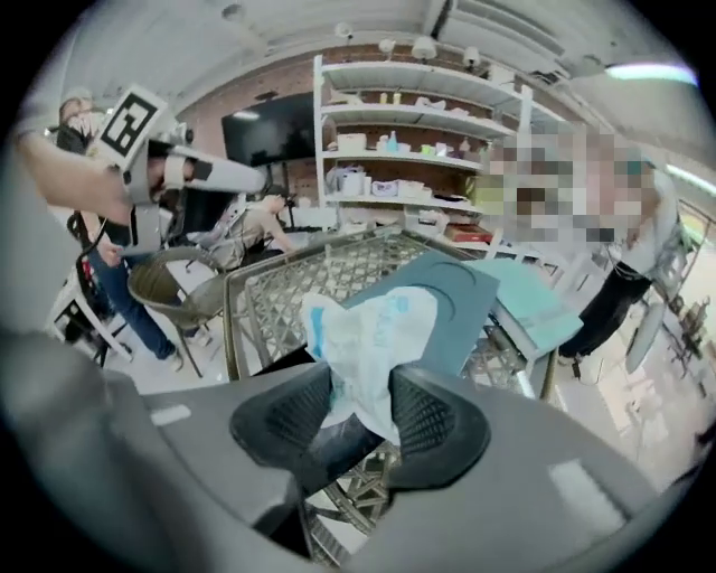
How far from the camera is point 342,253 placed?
50.2cm

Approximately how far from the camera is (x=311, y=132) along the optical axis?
4.313 feet

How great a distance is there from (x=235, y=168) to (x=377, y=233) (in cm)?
53.2

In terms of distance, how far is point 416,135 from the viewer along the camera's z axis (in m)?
1.544

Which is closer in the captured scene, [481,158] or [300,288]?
[300,288]

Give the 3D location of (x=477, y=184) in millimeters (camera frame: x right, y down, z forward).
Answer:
(1136, -983, 1340)

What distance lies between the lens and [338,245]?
0.532 meters

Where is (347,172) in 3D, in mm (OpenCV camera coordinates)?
(-138, -1002, 1369)

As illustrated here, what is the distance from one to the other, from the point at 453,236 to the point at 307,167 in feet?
6.630

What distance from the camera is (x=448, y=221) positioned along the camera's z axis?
1.451 m

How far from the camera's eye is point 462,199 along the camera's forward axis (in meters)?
1.550

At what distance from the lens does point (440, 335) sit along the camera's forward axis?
0.174 meters

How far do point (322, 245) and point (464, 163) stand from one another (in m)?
1.619

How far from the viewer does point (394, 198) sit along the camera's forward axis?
5.036ft

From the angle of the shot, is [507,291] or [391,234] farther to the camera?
[391,234]

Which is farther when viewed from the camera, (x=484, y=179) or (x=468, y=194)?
(x=468, y=194)

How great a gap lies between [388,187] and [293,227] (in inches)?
54.27
